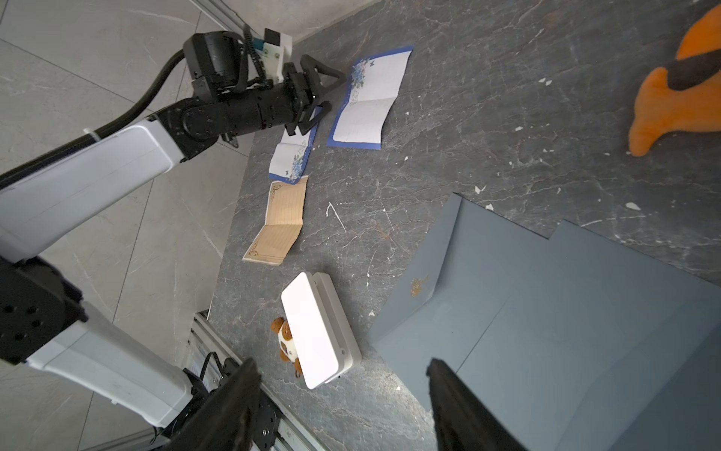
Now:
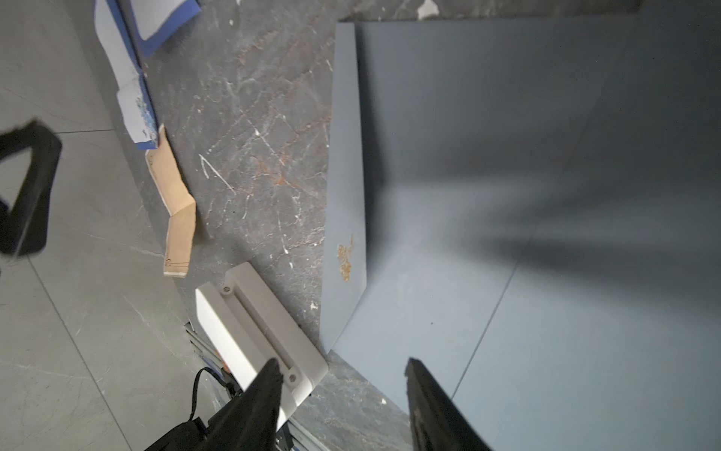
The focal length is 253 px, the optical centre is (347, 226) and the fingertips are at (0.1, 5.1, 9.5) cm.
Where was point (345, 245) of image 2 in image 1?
[420, 279]
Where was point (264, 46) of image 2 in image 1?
[411, 180]
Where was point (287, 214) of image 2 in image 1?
[381, 255]
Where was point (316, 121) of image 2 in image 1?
[424, 220]
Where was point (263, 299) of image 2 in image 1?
[333, 299]
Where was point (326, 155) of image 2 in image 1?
[423, 236]
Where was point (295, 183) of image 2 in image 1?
[396, 241]
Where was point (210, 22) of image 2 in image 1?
[383, 156]
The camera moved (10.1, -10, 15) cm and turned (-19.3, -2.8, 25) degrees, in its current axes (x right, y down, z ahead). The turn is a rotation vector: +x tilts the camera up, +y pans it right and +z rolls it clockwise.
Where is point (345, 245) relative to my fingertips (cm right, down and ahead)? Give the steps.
In image 1: (420, 279)
Lens distortion: small
With the camera's turn undone = (420, 279) rotated by (19.3, 2.8, -25) degrees = (431, 156)
Disparity in y = 156 - 245 = -89 px
Pixels from centre = 156 - 226 = -70 px
Depth = (focal length · move down - pixels from centre · move ahead) / disparity = (253 · (-10) - (-70) · 15) / (-89) = (-2530 - (-1050)) / (-89) = -1480 / (-89) = 16.6 cm
Right of the camera = (x - centre x) · depth / focal length = (345 - 347) · 16.6 / 253 = -0.1 cm
Down from the camera = (y - centre y) · depth / focal length = (245 - 226) · 16.6 / 253 = 1.2 cm
From the fingertips = (right, down, depth) - fingertips = (-0.1, 1.2, 16.6) - (0.1, 5.1, 9.5) = (-0.2, -3.9, 7.1) cm
Would the fingertips close on that exact spot? no
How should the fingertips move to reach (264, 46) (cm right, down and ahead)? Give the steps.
In image 1: (411, 180)
Lens distortion: small
With the camera's turn undone = (411, 180) rotated by (19.3, 2.8, -25) degrees = (385, 52)
Disparity in x = 385 - 264 = 121 px
Pixels from centre = 385 - 347 = 38 px
Depth = (focal length · move right - pixels from centre · move ahead) / disparity = (253 · 10.1 - 38 · 15) / 121 = (2555.3 - 570) / 121 = 1985.3 / 121 = 16.4 cm
Right of the camera ≈ -5.3 cm
Down from the camera ≈ -10.9 cm
From the fingertips = (right, down, depth) - fingertips = (-5.3, -10.9, 16.4) - (0.1, 5.1, 9.5) = (-5.4, -16.0, 6.9) cm
Would the fingertips close on that exact spot? no
